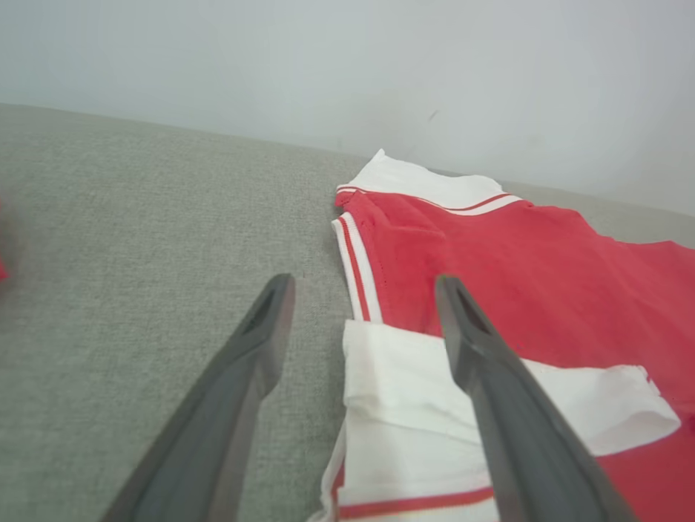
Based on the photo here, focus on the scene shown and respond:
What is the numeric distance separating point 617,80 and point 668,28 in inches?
3.30

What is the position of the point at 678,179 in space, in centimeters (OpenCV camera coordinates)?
(61.9, -15.2, 64.7)

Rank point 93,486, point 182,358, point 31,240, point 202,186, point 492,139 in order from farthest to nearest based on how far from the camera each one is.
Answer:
1. point 492,139
2. point 202,186
3. point 31,240
4. point 182,358
5. point 93,486

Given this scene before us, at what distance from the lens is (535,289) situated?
0.762ft

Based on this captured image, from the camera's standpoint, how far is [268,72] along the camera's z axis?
414mm

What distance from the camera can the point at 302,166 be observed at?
29.4 cm

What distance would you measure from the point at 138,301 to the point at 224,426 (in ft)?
0.389

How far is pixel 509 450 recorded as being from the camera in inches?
2.54

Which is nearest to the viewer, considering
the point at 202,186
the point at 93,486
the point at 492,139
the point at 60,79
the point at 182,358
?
the point at 93,486

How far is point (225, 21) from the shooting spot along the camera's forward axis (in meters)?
0.372

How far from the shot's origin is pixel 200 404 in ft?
0.220

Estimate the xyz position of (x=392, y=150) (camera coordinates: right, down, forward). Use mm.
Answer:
(64, -157, 510)

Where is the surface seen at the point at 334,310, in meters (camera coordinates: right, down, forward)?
(-0.007, 0.025, 0.186)

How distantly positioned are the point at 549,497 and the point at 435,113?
19.55 inches

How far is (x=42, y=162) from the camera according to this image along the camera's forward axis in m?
0.216

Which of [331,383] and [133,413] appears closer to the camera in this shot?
[133,413]

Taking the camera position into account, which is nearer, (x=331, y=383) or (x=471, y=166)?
(x=331, y=383)

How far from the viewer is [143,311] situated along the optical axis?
157 millimetres

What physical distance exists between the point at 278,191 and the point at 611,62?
0.515m

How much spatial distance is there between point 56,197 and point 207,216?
8.0cm

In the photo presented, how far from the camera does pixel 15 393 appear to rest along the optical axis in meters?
0.123

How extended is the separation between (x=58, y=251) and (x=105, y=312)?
0.150 ft

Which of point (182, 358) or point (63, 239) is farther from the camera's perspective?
point (63, 239)
